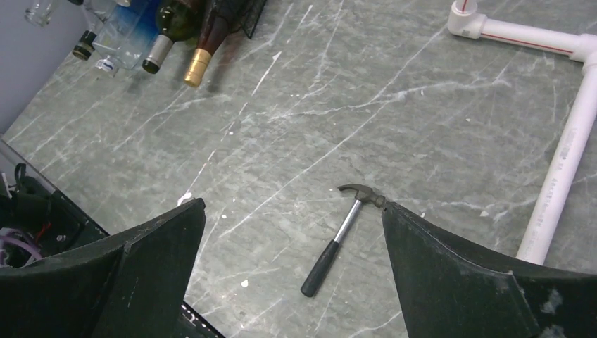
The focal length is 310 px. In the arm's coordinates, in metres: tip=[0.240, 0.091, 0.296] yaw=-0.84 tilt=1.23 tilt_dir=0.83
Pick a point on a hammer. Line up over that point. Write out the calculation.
Hammer: pixel (365, 196)
Going straight down, the gripper lands at: (355, 252)
Gap right in the picture ≈ 0.019 m
Gap up in the picture ≈ 0.072 m
Picture right, in the arm's axes = (cos(yaw), sin(yaw)) = (cos(-0.84), sin(-0.84)) = (0.667, -0.745)
Picture up, in the arm's axes = (-sin(yaw), cos(yaw)) = (0.745, 0.667)
Move = gap right × picture right + gap up × picture up = 0.019 × (0.667, -0.745) + 0.072 × (0.745, 0.667) = (0.066, 0.034) m
New position = tip + move = (0.240, 0.091) + (0.066, 0.034) = (0.306, 0.125) m
Length of the move = √(0.066² + 0.034²) = 0.074 m
Lined up to begin with (within 0.02 m)? 0.074 ≥ 0.02, so no
